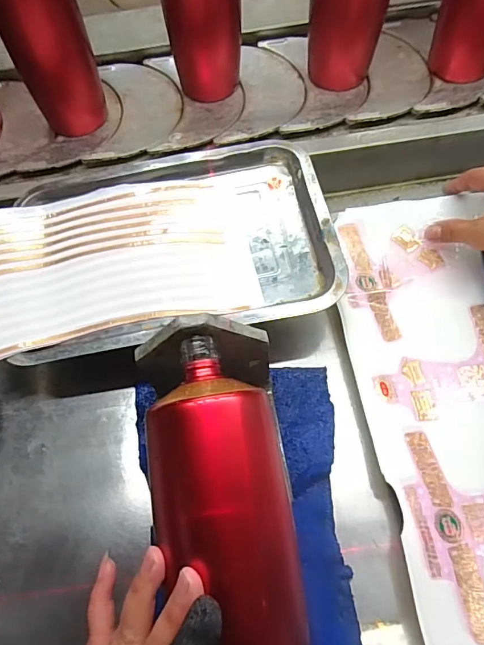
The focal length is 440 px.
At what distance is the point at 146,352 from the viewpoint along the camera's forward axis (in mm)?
307

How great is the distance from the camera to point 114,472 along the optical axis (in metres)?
0.375

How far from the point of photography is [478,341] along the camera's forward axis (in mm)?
401

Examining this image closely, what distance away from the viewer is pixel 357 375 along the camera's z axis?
0.372m

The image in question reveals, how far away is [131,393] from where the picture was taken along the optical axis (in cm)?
40.2

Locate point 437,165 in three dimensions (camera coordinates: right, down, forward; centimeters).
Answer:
(22.5, -18.1, 51.7)

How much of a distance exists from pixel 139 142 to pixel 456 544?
0.501 meters

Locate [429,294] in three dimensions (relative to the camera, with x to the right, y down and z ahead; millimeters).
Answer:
(177, -26, 424)

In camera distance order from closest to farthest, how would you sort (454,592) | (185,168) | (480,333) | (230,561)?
(230,561)
(454,592)
(480,333)
(185,168)

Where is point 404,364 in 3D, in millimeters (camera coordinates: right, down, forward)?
(142, 37, 389)

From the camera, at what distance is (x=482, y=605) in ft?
0.970

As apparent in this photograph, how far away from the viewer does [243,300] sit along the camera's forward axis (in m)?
0.378

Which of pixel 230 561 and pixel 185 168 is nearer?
pixel 230 561

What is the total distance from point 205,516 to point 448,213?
1.280 ft

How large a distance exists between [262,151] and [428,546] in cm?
37.6

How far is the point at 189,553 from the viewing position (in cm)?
23.9

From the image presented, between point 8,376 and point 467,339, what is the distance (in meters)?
0.425

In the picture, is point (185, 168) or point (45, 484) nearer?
point (45, 484)

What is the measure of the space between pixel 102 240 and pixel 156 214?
58 mm

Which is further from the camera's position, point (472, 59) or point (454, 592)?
point (472, 59)

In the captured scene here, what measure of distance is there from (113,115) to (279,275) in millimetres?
324

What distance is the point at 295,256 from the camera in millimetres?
397

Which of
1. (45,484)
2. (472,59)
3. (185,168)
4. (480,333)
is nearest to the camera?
(45,484)
